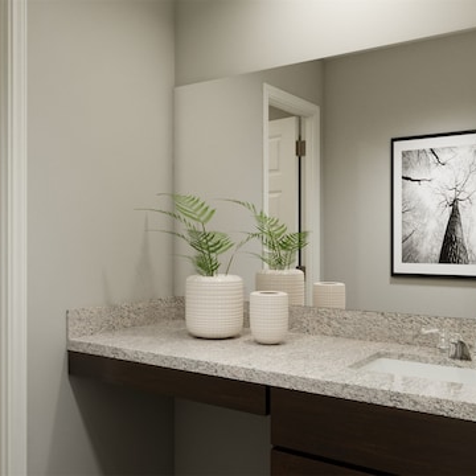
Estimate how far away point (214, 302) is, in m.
1.95
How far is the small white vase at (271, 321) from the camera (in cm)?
185.1
